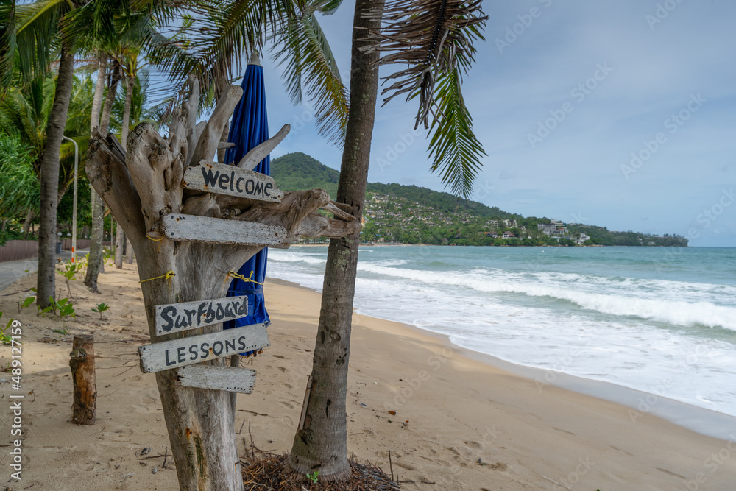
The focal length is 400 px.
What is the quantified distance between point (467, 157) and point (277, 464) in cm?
314

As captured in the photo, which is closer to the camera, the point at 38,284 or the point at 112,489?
the point at 112,489

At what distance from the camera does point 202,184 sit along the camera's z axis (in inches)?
72.0

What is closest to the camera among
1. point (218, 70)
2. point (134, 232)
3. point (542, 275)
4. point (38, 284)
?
point (134, 232)

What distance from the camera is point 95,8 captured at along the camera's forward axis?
231 inches

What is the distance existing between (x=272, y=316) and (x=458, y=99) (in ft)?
24.3

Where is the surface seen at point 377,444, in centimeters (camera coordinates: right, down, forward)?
(9, 188, 376)

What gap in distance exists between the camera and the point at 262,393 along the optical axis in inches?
180

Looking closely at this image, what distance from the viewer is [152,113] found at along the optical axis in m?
14.5

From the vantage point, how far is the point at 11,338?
4.48 meters

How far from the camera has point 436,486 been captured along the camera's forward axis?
3.17 m

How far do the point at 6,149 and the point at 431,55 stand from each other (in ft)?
72.9

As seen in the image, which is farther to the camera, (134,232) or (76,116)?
(76,116)

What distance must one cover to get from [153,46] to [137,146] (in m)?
5.97

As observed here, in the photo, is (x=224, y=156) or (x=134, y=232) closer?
(x=134, y=232)

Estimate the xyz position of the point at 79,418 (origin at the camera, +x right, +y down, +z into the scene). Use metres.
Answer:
(-2.33, 1.39, 3.22)

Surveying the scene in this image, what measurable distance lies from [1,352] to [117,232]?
40.8 feet

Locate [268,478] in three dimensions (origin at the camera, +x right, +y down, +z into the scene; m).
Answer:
(-0.69, 1.62, 2.78)

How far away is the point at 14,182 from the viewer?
17594 mm

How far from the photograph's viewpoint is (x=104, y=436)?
314 cm

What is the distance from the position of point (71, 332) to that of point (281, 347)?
301 centimetres

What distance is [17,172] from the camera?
690 inches

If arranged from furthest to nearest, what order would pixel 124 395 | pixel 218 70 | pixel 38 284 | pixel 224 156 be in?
pixel 38 284, pixel 218 70, pixel 124 395, pixel 224 156
